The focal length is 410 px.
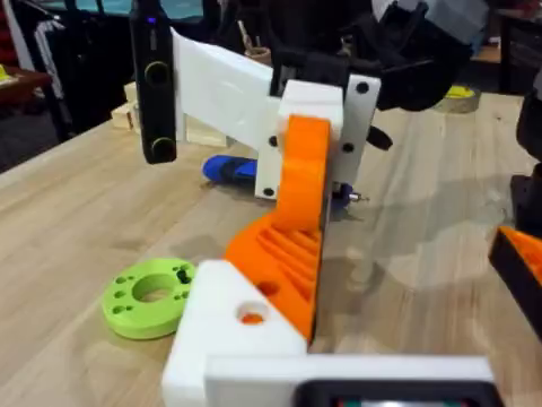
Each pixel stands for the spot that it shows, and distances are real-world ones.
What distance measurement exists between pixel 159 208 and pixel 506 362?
0.412 metres

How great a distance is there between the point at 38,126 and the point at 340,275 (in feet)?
10.455

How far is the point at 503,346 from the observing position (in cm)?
32.5

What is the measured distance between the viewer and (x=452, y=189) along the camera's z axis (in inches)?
21.08

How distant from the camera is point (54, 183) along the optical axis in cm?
60.1

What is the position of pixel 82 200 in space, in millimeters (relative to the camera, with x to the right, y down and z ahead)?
(-244, -4, 558)

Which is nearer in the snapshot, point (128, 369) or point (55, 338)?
point (128, 369)

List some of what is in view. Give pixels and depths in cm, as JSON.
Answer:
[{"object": "blue screwdriver", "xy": [228, 170], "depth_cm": 54.8}]

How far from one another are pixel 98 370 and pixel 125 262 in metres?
0.131

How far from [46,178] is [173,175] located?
0.180 meters

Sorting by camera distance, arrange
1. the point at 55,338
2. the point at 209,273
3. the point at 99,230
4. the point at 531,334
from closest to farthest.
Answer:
the point at 209,273 < the point at 531,334 < the point at 55,338 < the point at 99,230

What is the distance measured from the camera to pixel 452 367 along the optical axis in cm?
11.7

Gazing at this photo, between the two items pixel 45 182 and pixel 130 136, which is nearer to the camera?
pixel 45 182

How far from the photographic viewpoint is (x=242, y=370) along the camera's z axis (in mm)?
125

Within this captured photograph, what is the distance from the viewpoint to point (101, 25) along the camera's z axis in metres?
2.130

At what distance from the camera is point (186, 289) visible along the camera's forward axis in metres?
0.374

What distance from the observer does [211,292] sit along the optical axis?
0.555 ft

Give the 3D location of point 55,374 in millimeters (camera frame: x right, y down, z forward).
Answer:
(-167, 134, 334)
